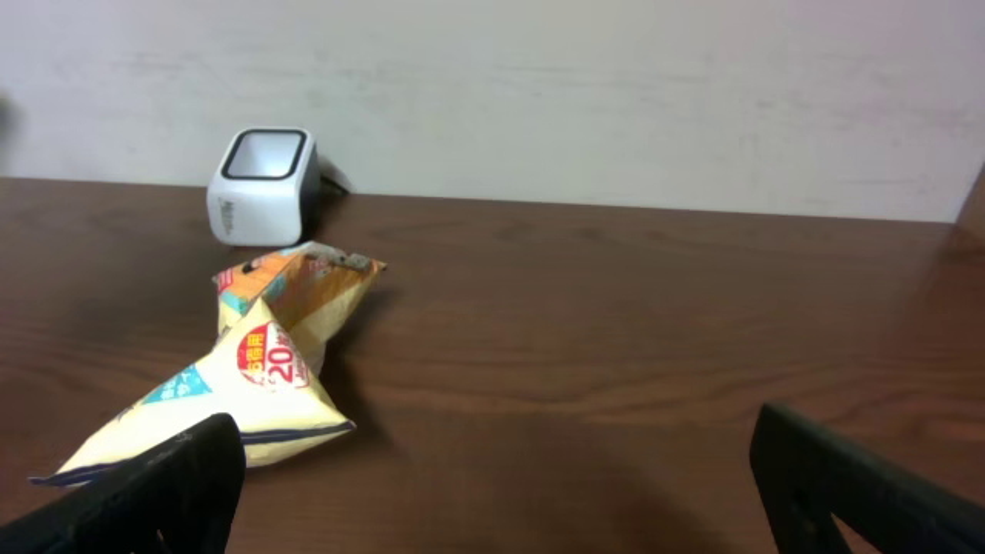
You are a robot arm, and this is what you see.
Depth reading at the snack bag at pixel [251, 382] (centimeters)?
roughly 22.8 cm
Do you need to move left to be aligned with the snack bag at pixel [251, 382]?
yes
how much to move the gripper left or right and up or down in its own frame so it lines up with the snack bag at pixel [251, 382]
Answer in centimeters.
10.9 cm left; 6.9 cm down
